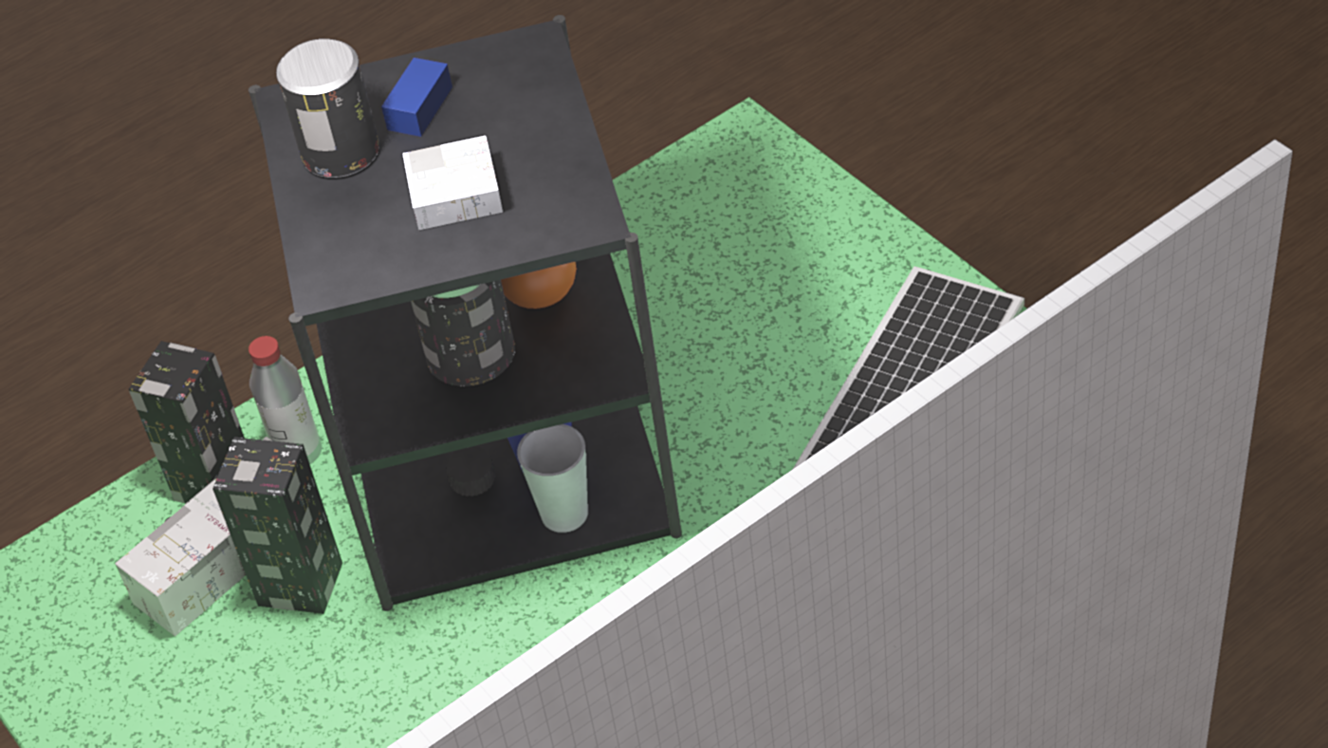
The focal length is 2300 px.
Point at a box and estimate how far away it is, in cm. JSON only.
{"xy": [451, 182], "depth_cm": 205.9}
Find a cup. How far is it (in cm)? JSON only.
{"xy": [556, 475], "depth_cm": 226.8}
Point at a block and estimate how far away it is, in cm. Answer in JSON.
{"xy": [416, 97], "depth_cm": 214.1}
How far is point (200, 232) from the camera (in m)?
4.098
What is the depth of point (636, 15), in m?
4.380
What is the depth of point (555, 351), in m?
2.235
